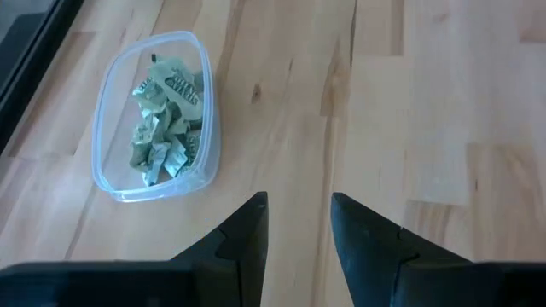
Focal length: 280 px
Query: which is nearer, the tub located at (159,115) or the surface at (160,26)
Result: tub located at (159,115)
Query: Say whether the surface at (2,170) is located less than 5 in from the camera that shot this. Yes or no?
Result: No
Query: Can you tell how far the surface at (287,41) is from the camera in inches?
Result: 10.8
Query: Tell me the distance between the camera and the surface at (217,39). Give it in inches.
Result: 11.5
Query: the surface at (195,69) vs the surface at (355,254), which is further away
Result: surface at (195,69)
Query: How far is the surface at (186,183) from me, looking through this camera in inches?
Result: 7.6
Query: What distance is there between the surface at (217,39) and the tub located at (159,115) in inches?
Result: 4.9
